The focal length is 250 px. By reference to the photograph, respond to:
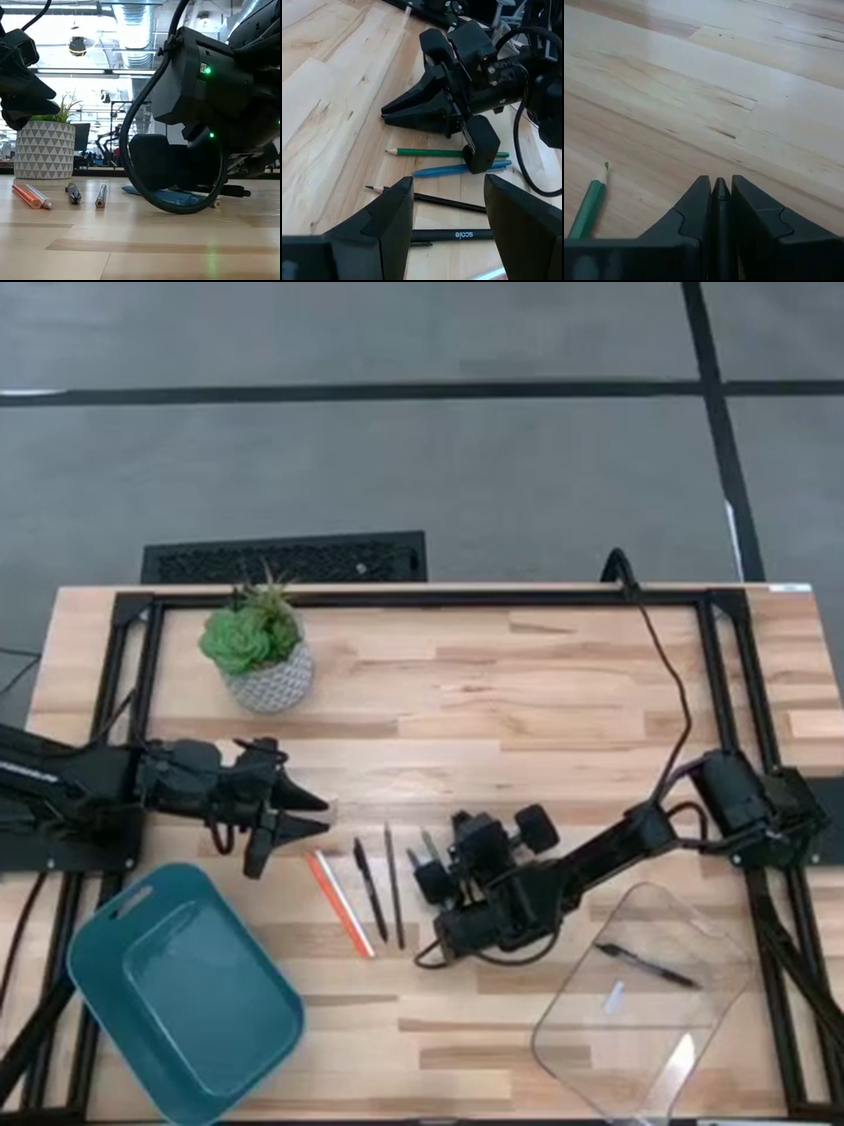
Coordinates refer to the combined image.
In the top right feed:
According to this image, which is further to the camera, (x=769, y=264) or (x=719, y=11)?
(x=719, y=11)

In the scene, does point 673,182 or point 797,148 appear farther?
point 797,148

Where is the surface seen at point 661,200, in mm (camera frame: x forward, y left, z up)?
(105, 18, -25)

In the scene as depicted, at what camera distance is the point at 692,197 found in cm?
8.3

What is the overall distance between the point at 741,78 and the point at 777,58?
44 mm

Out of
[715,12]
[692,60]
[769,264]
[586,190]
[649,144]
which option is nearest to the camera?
[769,264]

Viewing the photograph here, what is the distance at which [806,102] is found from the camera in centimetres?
16.2

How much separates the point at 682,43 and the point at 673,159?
0.109 m

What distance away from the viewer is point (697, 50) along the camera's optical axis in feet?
0.618

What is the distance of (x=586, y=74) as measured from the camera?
6.11 inches

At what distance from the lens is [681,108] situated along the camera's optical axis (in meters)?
0.144

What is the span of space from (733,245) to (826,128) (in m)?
0.097

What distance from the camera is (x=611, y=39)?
18.6 cm

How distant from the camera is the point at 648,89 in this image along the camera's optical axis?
15.2 cm

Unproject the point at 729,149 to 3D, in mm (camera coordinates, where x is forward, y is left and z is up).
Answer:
(128, -13, -5)

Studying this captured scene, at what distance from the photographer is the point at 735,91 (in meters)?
0.160

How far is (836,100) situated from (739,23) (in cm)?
11.3
